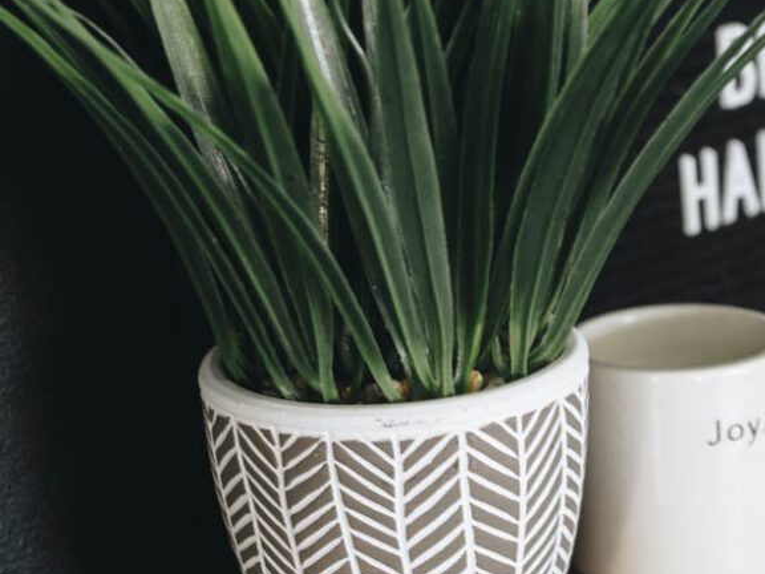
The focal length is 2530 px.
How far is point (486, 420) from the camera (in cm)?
85.4
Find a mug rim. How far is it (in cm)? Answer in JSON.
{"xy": [685, 308], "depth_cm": 105.1}
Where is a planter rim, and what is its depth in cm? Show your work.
Location: (395, 413)
Edge pixels: (210, 405), (574, 389)
Span in pixels = sqrt((574 - 210)^2 + (405 - 389)^2) = 364 px
Physical span: about 12.3 cm
Distance = focal length * physical span / span in pixels = 2530 * 12.3 / 364 = 85.5 cm
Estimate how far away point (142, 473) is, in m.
0.99
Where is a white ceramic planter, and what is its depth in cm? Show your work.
Location: (403, 528)
Edge pixels: (231, 533), (577, 520)
Span in pixels = sqrt((577 - 231)^2 + (533 - 520)^2) = 346 px
Physical span: about 11.9 cm
Distance = focal length * physical span / span in pixels = 2530 * 11.9 / 346 = 87.0 cm
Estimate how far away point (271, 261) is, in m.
0.86
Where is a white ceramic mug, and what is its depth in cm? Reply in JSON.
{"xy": [688, 452], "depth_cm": 96.3}
